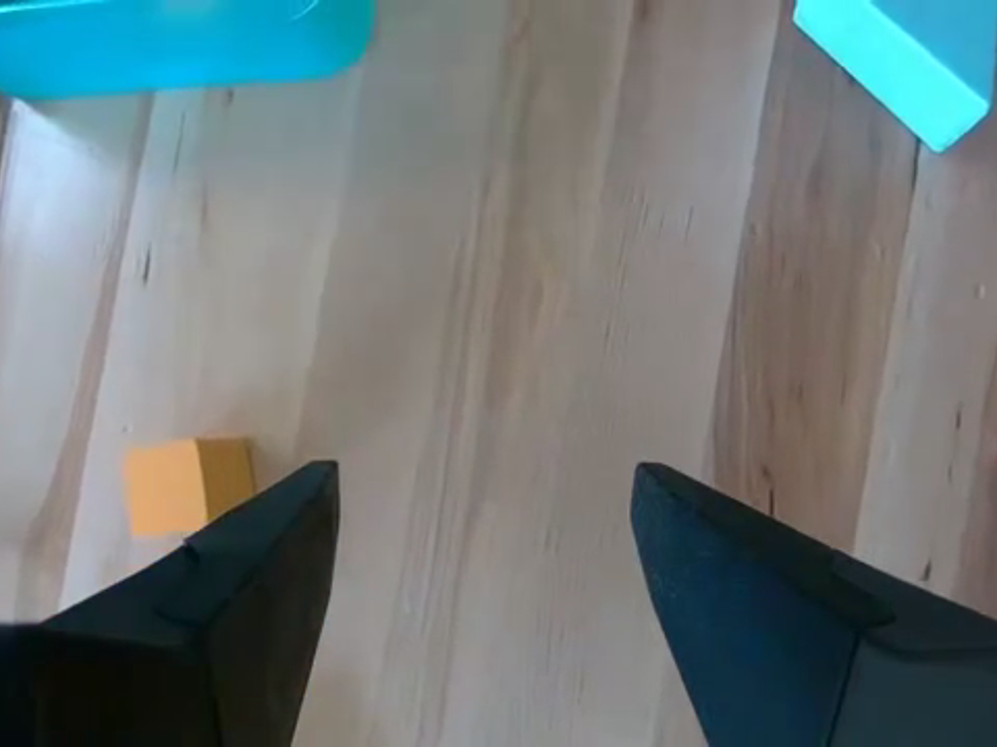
Operator: If a printer prints this photo starting from its bottom edge, which of the teal block at [914, 44] or the orange block at [190, 480] gets printed first?
Robot: The orange block.
Operator: To crop the teal block at [914, 44] out of this picture while leaving the orange block at [190, 480] in, which edge, left or right, should the crop come from?
Robot: Right.
Operator: Suppose the teal block at [914, 44] moved straight down the image without any sideways drift. Would it end up in the left half of the frame?
Robot: No.
